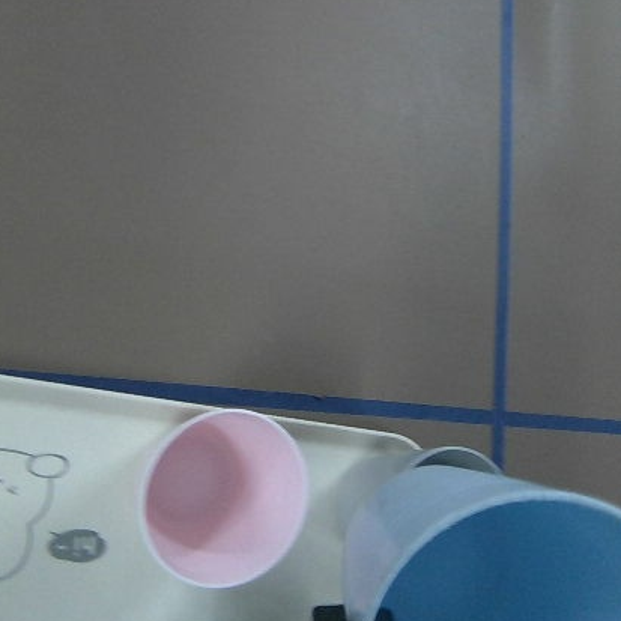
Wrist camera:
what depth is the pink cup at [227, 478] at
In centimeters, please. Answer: Somewhere near 40.1 centimeters.
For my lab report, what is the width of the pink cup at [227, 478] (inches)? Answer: Looks like 3.5 inches.
